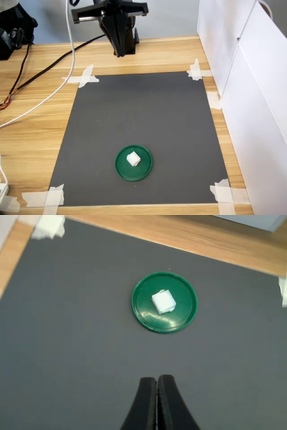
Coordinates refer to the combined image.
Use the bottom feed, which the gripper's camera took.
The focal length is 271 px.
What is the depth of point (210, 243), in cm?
40.5
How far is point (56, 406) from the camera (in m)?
0.323
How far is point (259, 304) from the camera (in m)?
0.376
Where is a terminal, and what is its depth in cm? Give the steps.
Pixel: (162, 301)
Opposite edges: (158, 292), (169, 311)
Size in pixels = √((169 − 158)² + (311 − 292)²) = 22 px
Real size ≈ 3.0 cm
Distance = focal length × real size / size in pixels = 271 × 3.0 / 22 = 37.0 cm
